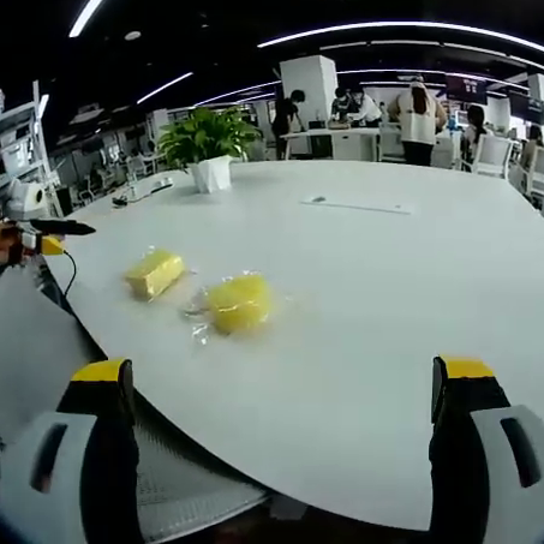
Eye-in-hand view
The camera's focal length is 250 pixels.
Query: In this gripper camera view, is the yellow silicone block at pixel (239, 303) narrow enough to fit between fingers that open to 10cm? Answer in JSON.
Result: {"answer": true}
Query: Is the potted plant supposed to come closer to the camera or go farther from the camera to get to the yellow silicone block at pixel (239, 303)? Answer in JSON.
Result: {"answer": "closer"}
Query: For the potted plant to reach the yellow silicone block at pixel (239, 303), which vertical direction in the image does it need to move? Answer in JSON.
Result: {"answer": "down"}
